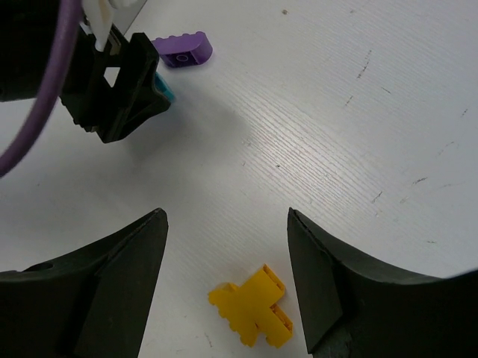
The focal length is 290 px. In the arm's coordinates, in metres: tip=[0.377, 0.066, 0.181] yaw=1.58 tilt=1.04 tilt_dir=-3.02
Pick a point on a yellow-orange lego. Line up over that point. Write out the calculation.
Yellow-orange lego: at (251, 309)
Going straight down, the gripper lands at: (261, 221)
Error right in the image ≈ -0.006 m
Error up in the image ≈ -0.083 m
Image right, in the arm's axes = (cos(yaw), sin(yaw)) = (cos(1.58), sin(1.58)) = (-0.009, 1.000)
Image up, in the arm's axes = (-sin(yaw), cos(yaw)) = (-1.000, -0.009)
Move = error right × image right + error up × image up = -0.006 × (-0.009, 1.000) + (-0.083) × (-1.000, -0.009) = (0.083, -0.005) m
Target = tip + move = (0.377, 0.066) + (0.083, -0.005) = (0.460, 0.061) m
Distance to move = √(0.083² + (-0.005)²) = 0.083 m
Lined up before the move (within 0.02 m)? 0.083 ≥ 0.02, so no
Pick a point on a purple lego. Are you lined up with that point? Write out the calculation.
Purple lego: at (187, 50)
Going straight down, the gripper lands at: (261, 221)
Error right in the image ≈ -0.075 m
Error up in the image ≈ 0.182 m
Image right, in the arm's axes = (cos(yaw), sin(yaw)) = (cos(1.58), sin(1.58)) = (-0.009, 1.000)
Image up, in the arm's axes = (-sin(yaw), cos(yaw)) = (-1.000, -0.009)
Move = error right × image right + error up × image up = -0.075 × (-0.009, 1.000) + 0.182 × (-1.000, -0.009) = (-0.181, -0.077) m
Target = tip + move = (0.377, 0.066) + (-0.181, -0.077) = (0.196, -0.011) m
Distance to move = √((-0.181)² + (-0.077)²) = 0.197 m
Lined up (within 0.02 m)? 0.197 ≥ 0.02, so no
